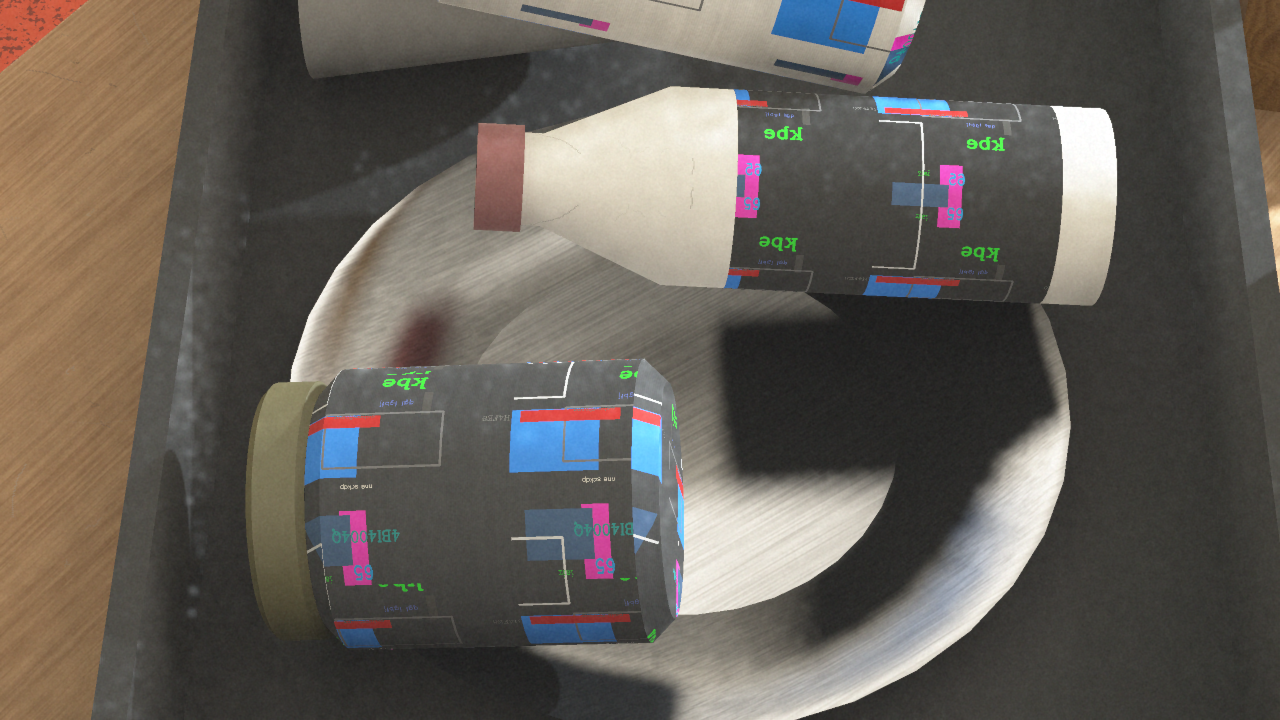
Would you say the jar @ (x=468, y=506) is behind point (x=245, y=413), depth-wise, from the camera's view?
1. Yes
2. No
2. No
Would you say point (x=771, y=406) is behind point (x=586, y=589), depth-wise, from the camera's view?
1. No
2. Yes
2. Yes
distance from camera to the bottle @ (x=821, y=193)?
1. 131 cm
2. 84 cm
2. 84 cm
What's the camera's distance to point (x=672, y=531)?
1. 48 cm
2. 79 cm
2. 79 cm
